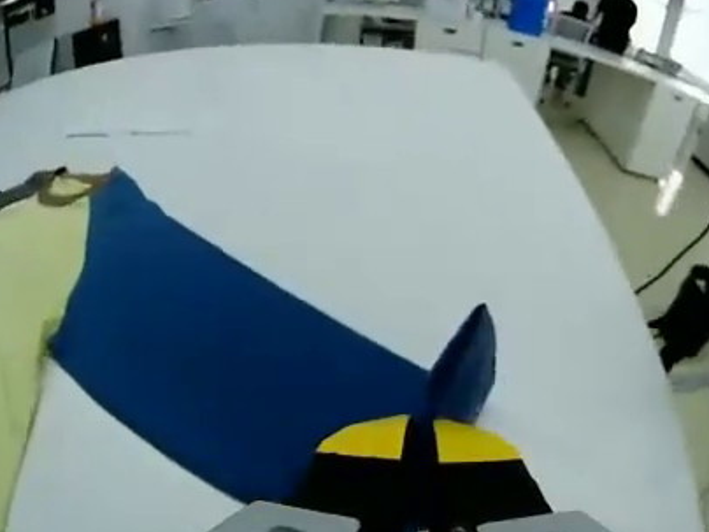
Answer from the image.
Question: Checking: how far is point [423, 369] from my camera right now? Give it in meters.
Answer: 0.186 m

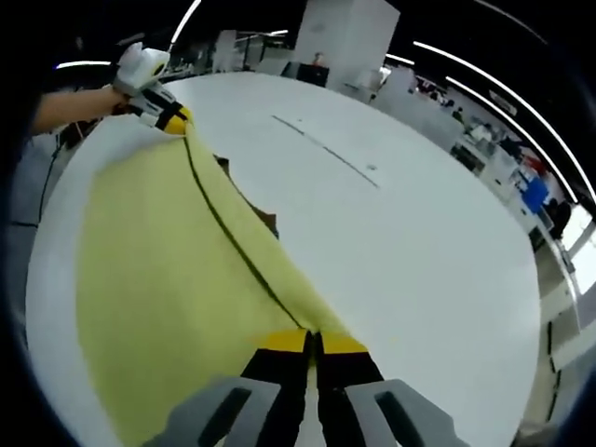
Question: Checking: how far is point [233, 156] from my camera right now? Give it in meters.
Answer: 0.242 m

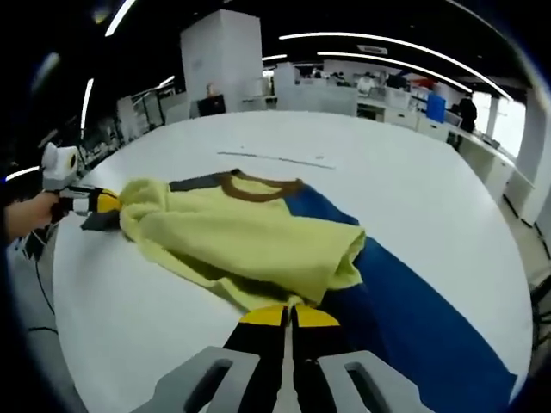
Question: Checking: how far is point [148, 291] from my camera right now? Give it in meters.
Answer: 0.149 m

